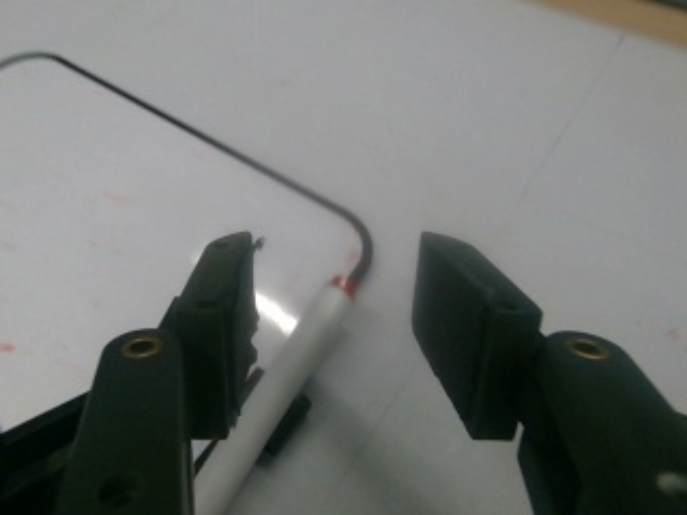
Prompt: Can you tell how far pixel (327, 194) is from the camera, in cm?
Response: 18.0 centimetres.

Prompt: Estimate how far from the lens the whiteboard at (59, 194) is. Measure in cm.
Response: 16.4 centimetres.

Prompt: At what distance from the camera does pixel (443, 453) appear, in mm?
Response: 127 millimetres.

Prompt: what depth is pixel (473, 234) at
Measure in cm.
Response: 17.4 centimetres.

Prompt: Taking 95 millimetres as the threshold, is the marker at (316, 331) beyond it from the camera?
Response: Yes.

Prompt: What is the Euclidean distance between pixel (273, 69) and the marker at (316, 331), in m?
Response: 0.145 metres.

